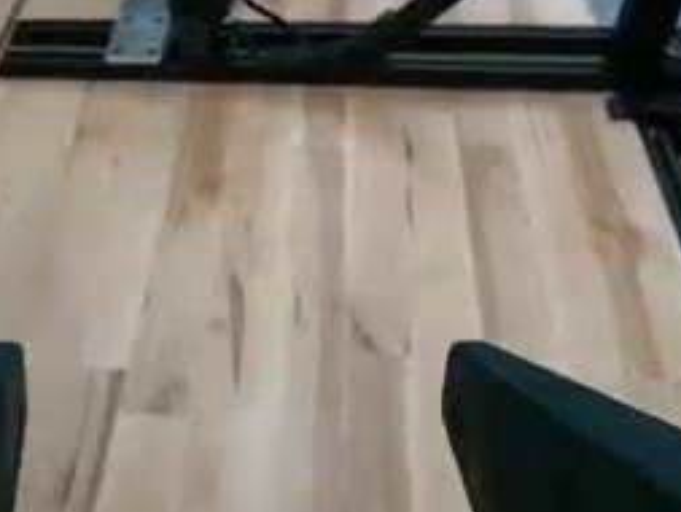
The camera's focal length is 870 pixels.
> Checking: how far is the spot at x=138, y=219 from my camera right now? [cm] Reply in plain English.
Measured from the camera, the spot at x=138, y=219 is 64.9 centimetres away.
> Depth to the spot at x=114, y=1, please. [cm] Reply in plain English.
Looking through the camera, the spot at x=114, y=1 is about 84.7 centimetres away.
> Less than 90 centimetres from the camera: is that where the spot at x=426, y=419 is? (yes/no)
Yes.
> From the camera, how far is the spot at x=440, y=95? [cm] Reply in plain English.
The distance from the camera to the spot at x=440, y=95 is 78.5 centimetres.
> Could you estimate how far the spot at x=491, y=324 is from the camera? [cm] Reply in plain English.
Relative to the camera, the spot at x=491, y=324 sits at a depth of 60.3 centimetres.
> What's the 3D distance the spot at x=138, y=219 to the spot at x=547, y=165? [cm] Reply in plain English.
The estimated distance from the spot at x=547, y=165 to the spot at x=138, y=219 is 32.4 centimetres.
